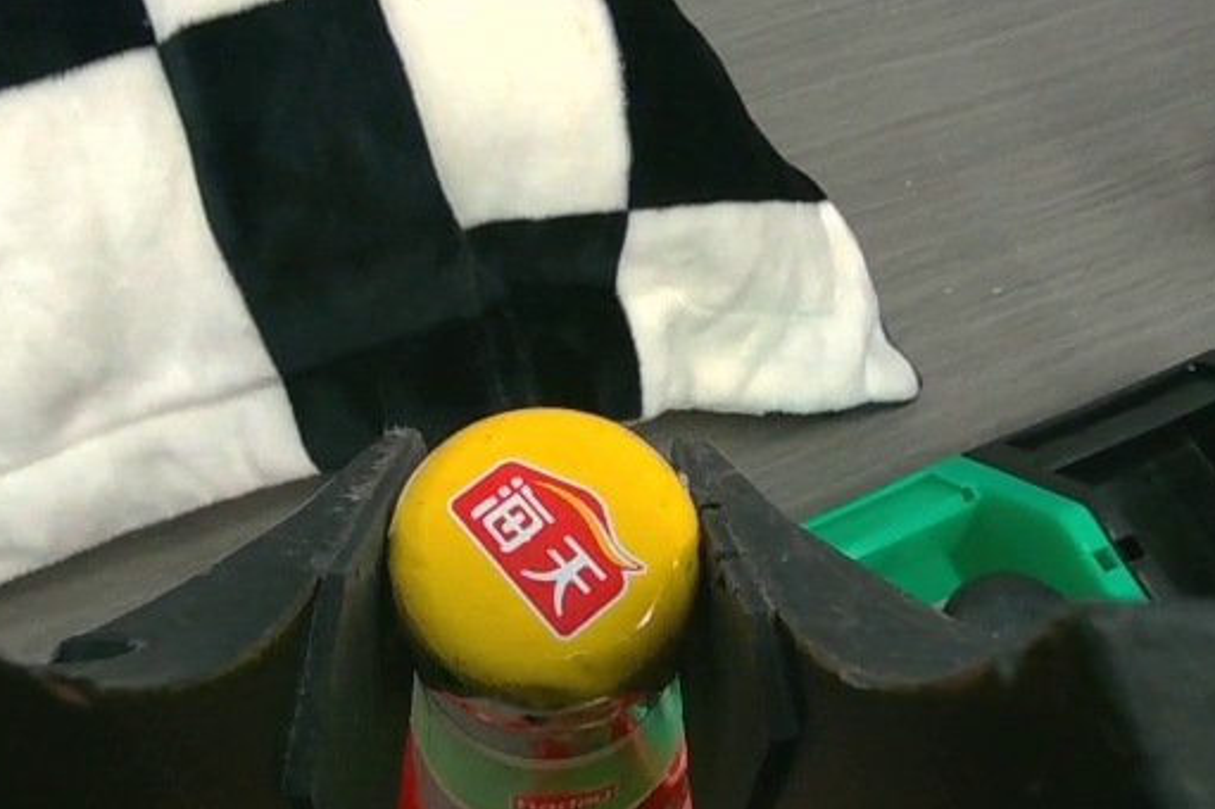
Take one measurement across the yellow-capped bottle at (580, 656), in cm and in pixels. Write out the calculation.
True size ~ 2.6 cm
Endpoints: (419, 656), (671, 656)
Size in the image = 671 - 419 = 252 px
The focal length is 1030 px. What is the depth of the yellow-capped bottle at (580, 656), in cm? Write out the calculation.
Depth = focal length * true size / size in the image = 1030 * 2.6 / 252 = 10.6 cm
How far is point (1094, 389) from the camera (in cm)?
42.3
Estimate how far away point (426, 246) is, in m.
0.296
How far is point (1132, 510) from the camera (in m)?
0.395
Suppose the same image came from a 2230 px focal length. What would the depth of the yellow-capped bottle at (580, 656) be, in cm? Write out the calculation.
Depth = focal length * true size / size in the image = 2230 * 2.6 / 252 = 23.0 cm
